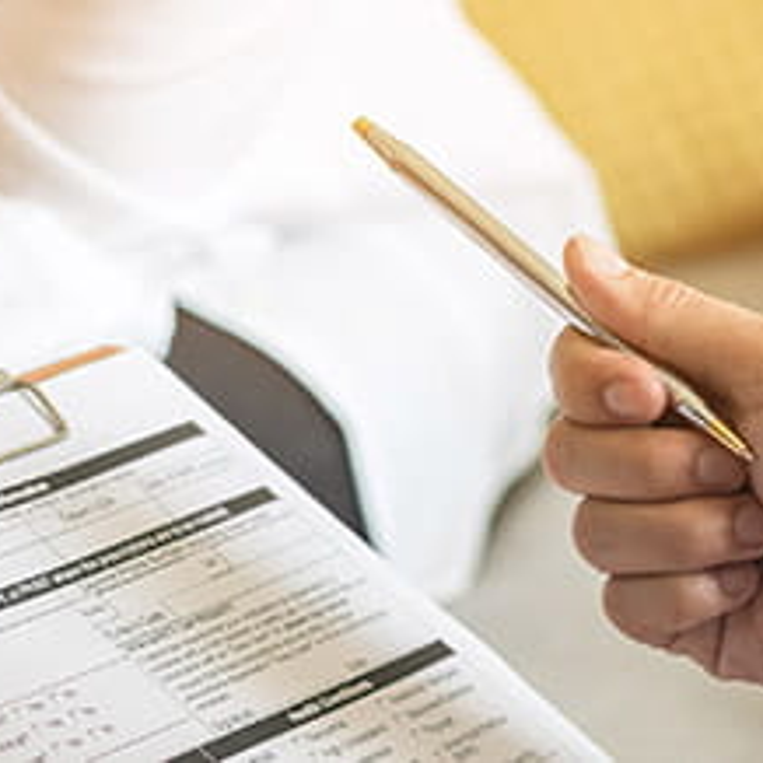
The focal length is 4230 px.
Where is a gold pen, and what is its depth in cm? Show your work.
Pixel: (537, 274)
Opposite edges: (358, 120), (750, 460)
Size in the image = sqrt((750 - 358)^2 + (460 - 120)^2) = 519 px
True size: about 14.4 cm
Distance = focal length * true size / size in the image = 4230 * 14.4 / 519 = 117.4 cm
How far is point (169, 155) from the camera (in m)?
1.473
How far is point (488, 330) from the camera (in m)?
1.535
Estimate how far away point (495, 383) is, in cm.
153.8
